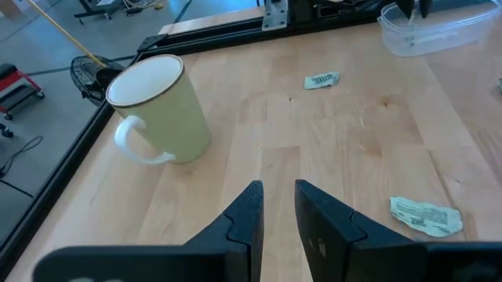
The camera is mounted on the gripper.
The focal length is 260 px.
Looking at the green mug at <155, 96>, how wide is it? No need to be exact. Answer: The green mug at <155, 96> has a width of 10 centimetres.
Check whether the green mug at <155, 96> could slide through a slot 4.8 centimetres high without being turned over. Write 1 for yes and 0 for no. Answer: 0
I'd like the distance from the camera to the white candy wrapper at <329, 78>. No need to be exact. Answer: The camera is separated from the white candy wrapper at <329, 78> by 39 centimetres.
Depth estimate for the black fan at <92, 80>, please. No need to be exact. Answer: The estimated depth of the black fan at <92, 80> from the camera is 149 centimetres.
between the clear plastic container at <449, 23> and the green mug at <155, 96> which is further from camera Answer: Of the clear plastic container at <449, 23> and the green mug at <155, 96>, the one with the larger depth is the clear plastic container.
